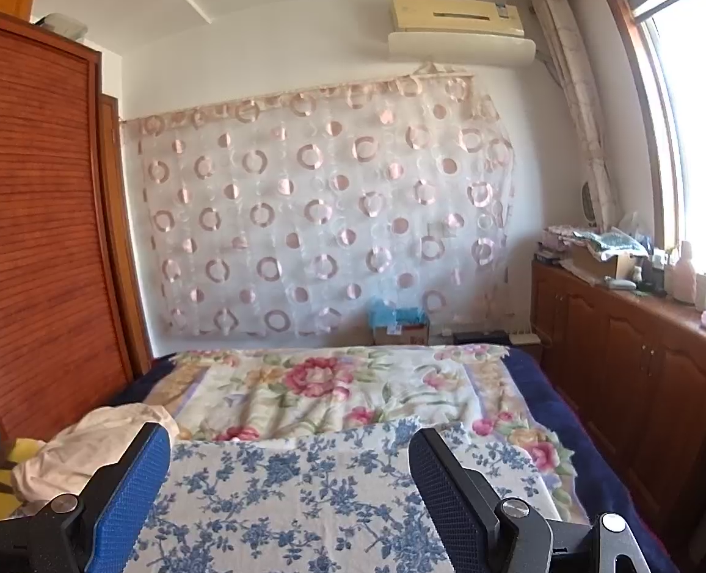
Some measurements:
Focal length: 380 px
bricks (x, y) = not in the image
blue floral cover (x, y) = (287,565)
